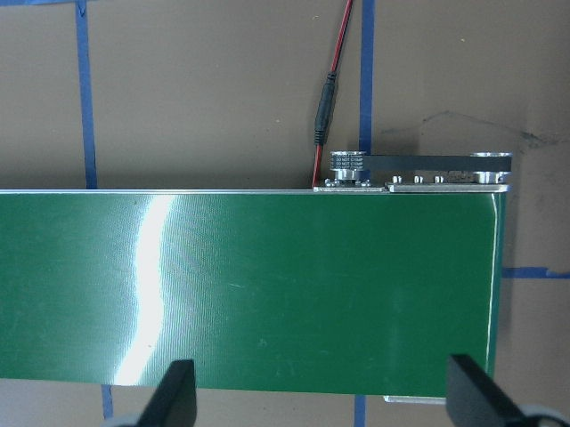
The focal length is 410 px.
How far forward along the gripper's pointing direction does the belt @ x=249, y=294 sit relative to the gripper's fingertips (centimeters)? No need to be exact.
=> 14
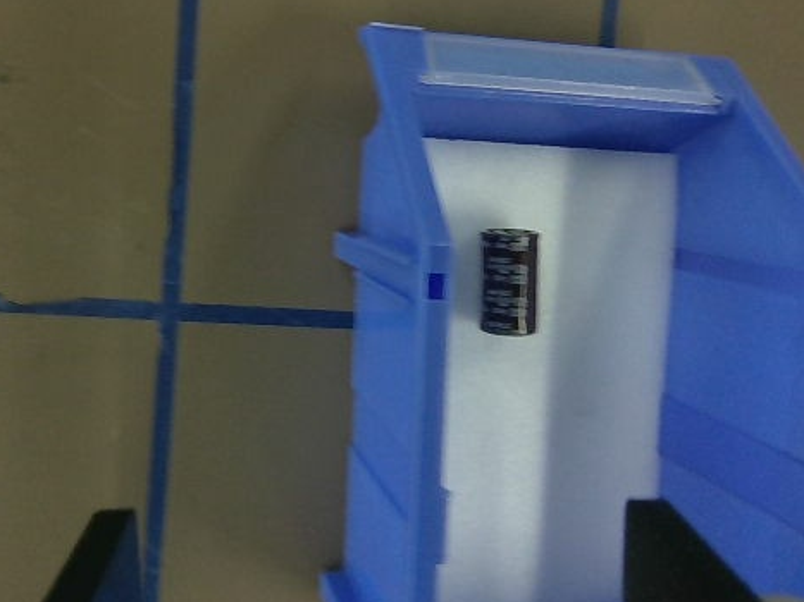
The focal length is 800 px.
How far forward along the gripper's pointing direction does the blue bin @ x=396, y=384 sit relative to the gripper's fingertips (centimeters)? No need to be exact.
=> 19
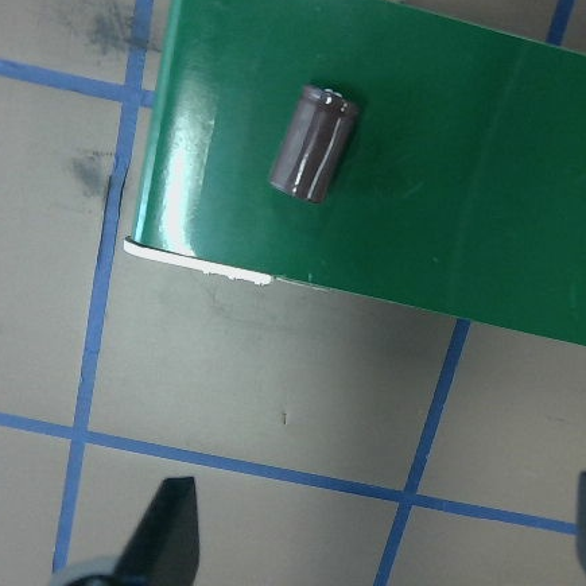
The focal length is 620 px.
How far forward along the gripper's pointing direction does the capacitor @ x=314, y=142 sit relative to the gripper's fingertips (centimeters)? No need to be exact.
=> 15
